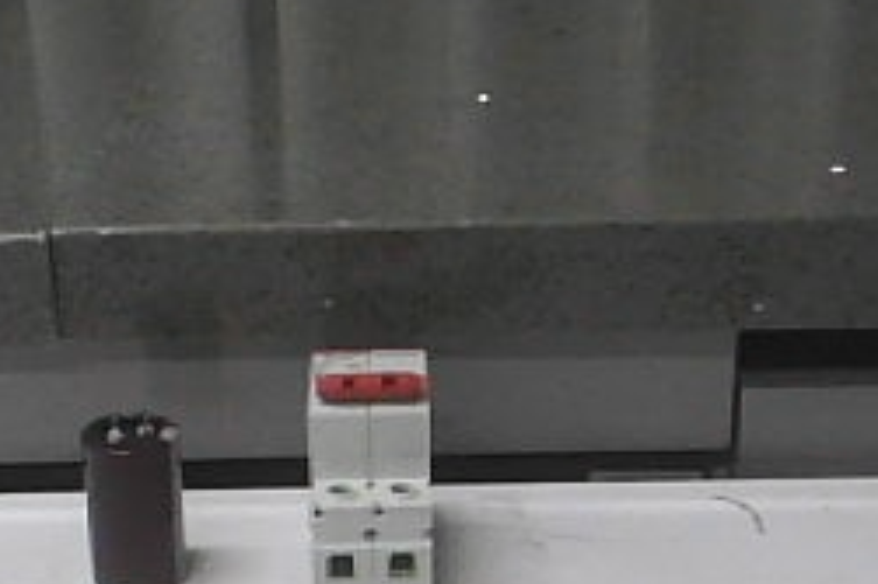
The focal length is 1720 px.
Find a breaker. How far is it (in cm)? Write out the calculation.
Pixel: (372, 508)
Edge pixels: (313, 489), (428, 489)
Span in pixels = 428 − 313 = 115 px
True span ≈ 3.3 cm
Distance = focal length × true span / span in pixels = 1720 × 3.3 / 115 = 49.4 cm
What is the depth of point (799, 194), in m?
0.571
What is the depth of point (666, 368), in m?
0.576
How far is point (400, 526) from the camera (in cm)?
49.3
